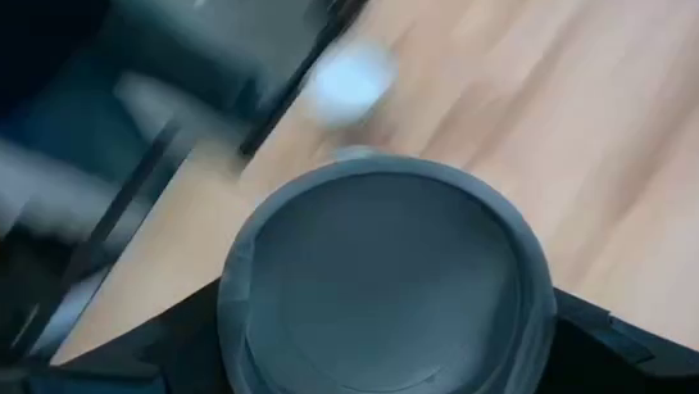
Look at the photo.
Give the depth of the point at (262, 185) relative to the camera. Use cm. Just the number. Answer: 44.3
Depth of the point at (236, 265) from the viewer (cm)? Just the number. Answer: 8.3
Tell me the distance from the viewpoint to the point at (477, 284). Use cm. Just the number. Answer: 9.5
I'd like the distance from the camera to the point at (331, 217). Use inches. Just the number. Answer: 3.6
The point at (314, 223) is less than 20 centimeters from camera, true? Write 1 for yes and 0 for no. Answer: 1
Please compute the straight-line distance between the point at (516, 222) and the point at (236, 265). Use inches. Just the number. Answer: 2.2
